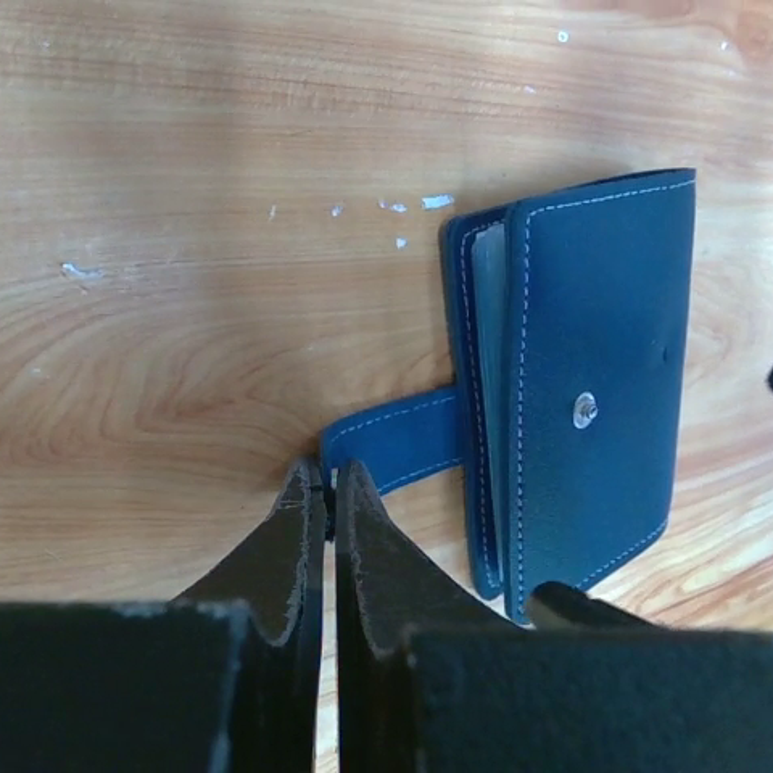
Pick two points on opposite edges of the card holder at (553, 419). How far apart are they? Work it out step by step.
Physical size ≈ 10.3 cm
Edge pixels: (467, 526), (677, 170)
Apparent size = √((677 - 467)² + (526 - 170)²) = 413 px
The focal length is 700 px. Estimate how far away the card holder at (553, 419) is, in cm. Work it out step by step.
Depth = focal length · physical size / apparent size = 700 · 10.3 / 413 = 17.5 cm
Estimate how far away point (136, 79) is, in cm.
11.7
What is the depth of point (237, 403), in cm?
14.0
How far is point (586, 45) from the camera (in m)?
0.171
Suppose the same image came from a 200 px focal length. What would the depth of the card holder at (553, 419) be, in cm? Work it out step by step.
Depth = focal length · physical size / apparent size = 200 · 10.3 / 413 = 5.0 cm
